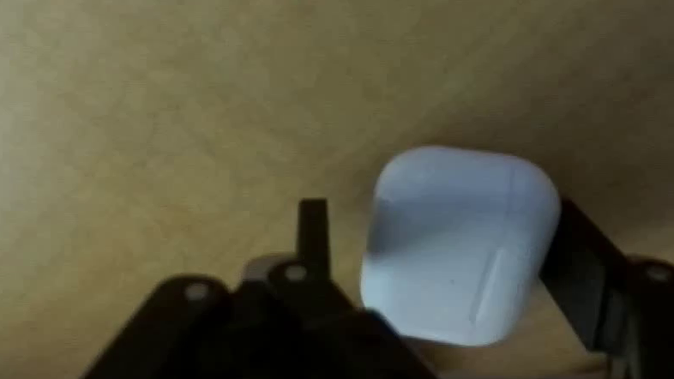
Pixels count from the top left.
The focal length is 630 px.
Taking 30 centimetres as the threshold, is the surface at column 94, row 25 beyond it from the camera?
No

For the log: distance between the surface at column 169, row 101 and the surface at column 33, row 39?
3.5 centimetres

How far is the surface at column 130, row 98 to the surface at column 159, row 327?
7.4 centimetres

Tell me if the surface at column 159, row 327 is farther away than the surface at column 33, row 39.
No

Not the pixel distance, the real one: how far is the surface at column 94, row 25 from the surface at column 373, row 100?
6.9 centimetres

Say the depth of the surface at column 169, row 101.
15.7 centimetres

